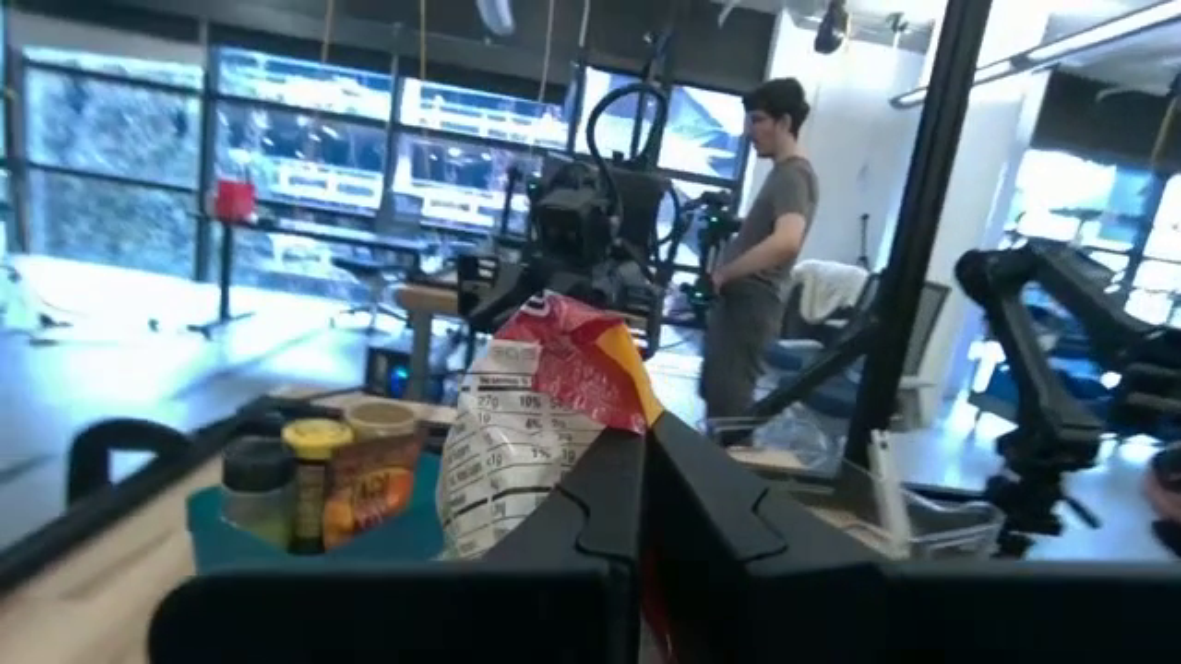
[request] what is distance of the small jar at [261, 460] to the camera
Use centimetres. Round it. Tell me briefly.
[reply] Relative to the camera, the small jar at [261, 460] sits at a depth of 40 centimetres.
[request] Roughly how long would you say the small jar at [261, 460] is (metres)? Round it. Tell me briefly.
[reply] The maximum extent of the small jar at [261, 460] is roughly 0.07 metres.
